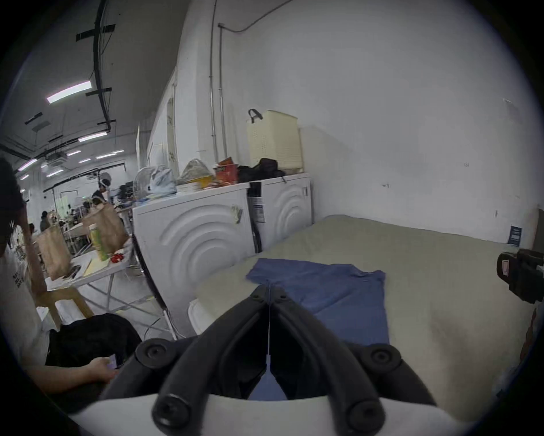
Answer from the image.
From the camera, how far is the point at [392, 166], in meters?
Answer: 0.90 meters, roughly.
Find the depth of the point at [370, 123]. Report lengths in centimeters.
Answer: 92 centimeters.
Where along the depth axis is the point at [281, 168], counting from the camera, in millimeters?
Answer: It's about 1125 millimeters away.
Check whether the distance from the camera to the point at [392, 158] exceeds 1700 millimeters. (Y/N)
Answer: N.
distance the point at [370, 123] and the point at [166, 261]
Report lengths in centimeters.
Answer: Straight line: 147 centimeters.
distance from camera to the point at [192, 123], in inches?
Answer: The camera is 55 inches from the point at [192, 123].
